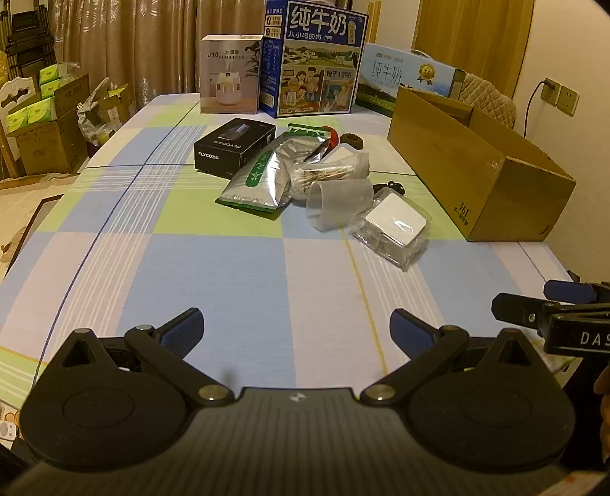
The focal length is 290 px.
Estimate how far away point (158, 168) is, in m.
0.39
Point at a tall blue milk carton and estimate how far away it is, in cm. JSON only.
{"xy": [315, 61], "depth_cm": 53.4}
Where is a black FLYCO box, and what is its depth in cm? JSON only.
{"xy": [235, 147], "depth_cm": 36.9}
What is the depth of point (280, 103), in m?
0.57
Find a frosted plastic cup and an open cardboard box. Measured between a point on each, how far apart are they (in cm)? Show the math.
Frosted plastic cup: at (337, 204), depth ≈ 30.4 cm
Open cardboard box: at (477, 172), depth ≈ 30.3 cm
Offset across the image ≈ 19.1 cm
Depth offset = 30.4 − 30.3 = 0.1 cm
Total distance = √(offset across the image² + depth offset²) = √(19.1² + 0.1²) = 19.1 cm
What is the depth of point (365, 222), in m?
0.30
